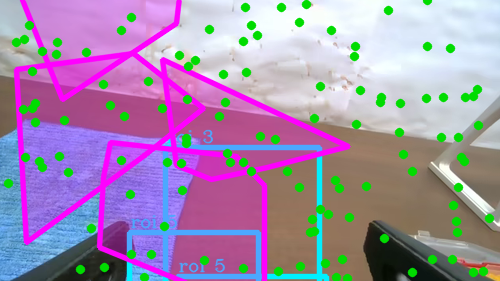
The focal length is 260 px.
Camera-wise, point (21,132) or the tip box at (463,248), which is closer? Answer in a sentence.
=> I'd say the tip box at (463,248).
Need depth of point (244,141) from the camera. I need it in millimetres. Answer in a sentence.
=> I'd say 500 mm.
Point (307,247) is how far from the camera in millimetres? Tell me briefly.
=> 308 mm.
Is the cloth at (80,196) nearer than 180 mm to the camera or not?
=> no
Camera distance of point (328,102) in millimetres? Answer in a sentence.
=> It's 621 mm away.
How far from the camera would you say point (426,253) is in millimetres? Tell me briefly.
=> Estimated at 68 mm.
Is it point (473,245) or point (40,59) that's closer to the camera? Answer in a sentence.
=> Point (473,245) is in front.
